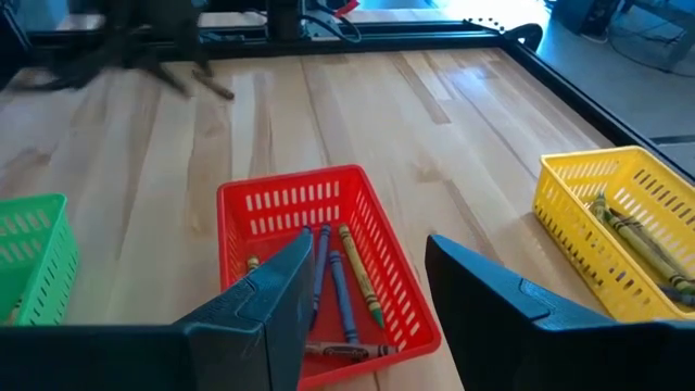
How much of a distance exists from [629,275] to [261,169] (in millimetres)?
313

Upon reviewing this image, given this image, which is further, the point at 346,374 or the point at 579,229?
the point at 579,229

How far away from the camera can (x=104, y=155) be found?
0.360 meters

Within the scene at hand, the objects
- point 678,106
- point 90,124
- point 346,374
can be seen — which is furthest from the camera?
point 678,106

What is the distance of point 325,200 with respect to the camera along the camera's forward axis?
0.293 meters

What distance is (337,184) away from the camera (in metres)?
0.288

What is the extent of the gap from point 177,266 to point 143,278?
0.081 ft

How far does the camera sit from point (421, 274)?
28.3 centimetres

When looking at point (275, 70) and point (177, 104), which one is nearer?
point (177, 104)

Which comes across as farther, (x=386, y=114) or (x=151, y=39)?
(x=151, y=39)

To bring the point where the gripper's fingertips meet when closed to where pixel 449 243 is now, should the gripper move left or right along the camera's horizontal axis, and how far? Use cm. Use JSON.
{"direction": "right", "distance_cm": 1.8}

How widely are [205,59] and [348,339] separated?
0.432 meters

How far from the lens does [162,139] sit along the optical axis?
38.4 cm

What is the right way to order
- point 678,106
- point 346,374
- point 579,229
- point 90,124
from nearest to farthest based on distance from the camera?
point 346,374, point 579,229, point 90,124, point 678,106

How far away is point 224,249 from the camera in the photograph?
222mm

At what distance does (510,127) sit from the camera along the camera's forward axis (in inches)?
17.17

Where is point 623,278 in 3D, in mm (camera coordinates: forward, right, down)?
(242, 193, 58)

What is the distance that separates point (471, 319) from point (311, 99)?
0.413 metres

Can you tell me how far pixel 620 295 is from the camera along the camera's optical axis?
248 mm

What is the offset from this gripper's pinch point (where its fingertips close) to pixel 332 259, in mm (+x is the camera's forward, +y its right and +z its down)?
(169, -20, 31)

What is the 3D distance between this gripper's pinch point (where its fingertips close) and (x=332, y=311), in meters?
0.161

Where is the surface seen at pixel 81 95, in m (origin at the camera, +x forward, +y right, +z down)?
(0.436, -0.328, -0.125)

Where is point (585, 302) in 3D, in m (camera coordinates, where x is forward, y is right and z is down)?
(0.273, 0.187, 0.083)

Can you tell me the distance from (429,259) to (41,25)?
66.4cm

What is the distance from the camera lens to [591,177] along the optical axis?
1.081 feet

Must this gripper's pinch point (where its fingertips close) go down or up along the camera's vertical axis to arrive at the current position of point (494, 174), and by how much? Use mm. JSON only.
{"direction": "up", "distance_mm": 41}

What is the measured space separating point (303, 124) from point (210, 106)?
120 mm
